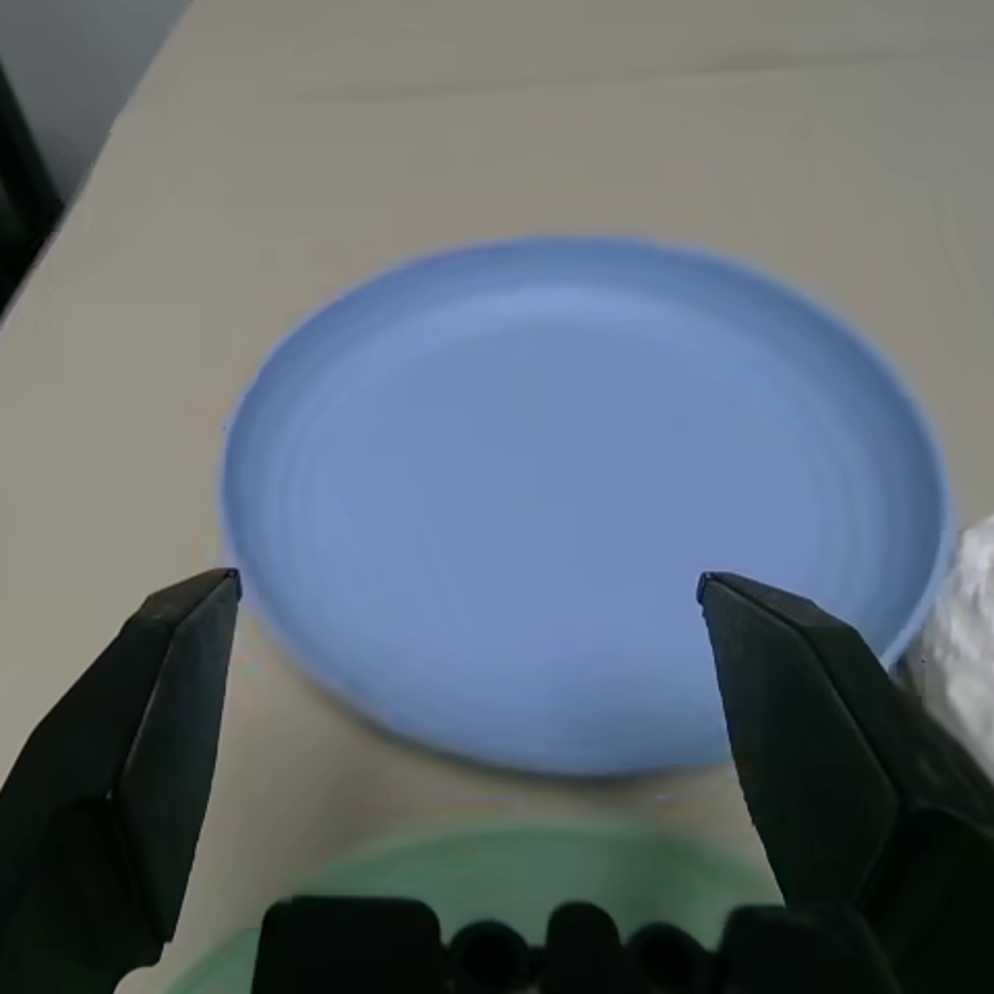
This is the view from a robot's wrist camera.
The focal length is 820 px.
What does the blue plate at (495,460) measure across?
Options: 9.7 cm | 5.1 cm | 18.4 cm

18.4 cm

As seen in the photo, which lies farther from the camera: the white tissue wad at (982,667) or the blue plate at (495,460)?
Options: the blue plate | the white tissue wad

the blue plate

